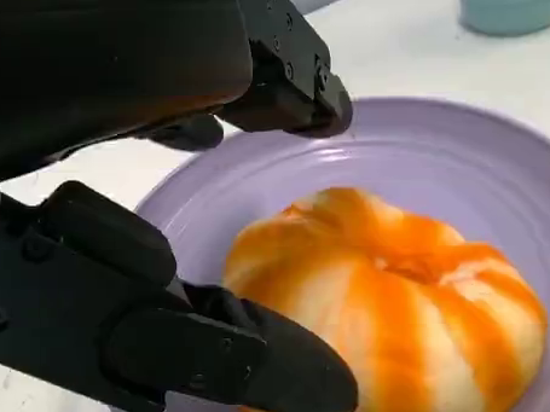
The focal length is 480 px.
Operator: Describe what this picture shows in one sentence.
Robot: Black gripper fingers reach over a purple plate holding a round, bread-like item with orange and cream stripes.
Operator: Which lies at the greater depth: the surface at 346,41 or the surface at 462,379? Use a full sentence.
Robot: Between the surface at 346,41 and the surface at 462,379, the object deeper in the scene is the surface at 346,41.
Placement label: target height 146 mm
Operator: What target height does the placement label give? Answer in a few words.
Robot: 146 mm
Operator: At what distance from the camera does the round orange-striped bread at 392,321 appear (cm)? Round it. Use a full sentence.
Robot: In this image, the depth of the round orange-striped bread at 392,321 is roughly 13 centimetres.
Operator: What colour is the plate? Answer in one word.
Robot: Purple
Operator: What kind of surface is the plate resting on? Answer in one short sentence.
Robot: It is resting on a white surface.
